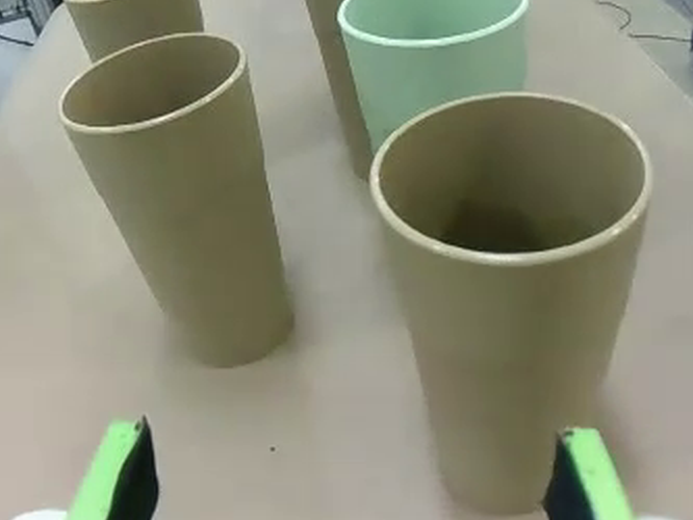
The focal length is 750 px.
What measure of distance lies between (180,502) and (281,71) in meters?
0.421

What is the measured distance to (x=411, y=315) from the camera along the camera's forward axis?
0.809ft

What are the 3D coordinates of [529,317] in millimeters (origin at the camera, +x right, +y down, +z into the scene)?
(53, 17, 210)

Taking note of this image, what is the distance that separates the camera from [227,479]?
34.4cm

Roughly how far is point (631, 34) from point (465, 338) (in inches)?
104.01

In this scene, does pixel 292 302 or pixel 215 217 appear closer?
pixel 215 217

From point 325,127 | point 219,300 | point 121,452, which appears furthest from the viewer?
point 325,127

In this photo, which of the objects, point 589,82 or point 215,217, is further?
point 589,82

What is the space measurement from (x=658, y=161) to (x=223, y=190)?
1.016 ft

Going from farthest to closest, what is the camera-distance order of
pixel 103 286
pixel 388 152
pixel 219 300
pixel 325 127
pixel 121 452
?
pixel 325 127
pixel 103 286
pixel 219 300
pixel 388 152
pixel 121 452

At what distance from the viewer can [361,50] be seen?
319 millimetres

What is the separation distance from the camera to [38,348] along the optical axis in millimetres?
428

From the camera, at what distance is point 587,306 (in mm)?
212

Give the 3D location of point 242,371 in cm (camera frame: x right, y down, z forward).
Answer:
(-5.5, 6.0, 39.5)

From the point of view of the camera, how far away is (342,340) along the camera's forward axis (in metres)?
0.402

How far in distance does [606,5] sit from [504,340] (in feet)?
9.589

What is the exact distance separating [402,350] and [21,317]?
249mm

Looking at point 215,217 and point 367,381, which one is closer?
point 215,217

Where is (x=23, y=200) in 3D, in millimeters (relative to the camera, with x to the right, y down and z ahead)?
(-259, -45, 560)

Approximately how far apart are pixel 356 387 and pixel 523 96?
181 mm

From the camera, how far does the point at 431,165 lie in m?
0.262

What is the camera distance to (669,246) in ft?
1.357

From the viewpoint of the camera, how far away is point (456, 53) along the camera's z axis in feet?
0.977
